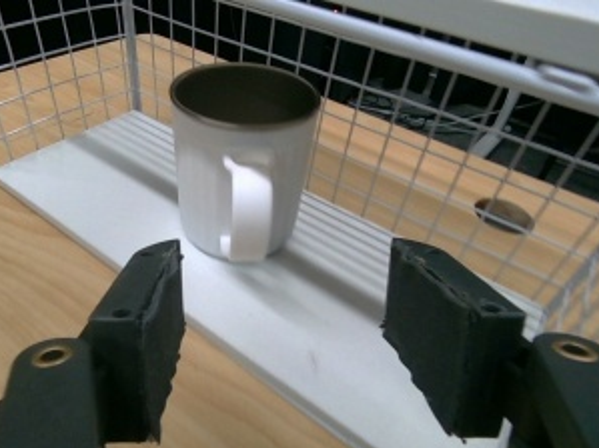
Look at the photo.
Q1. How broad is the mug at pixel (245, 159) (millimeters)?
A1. 77 mm

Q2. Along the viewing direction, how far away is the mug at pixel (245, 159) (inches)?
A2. 8.6 in

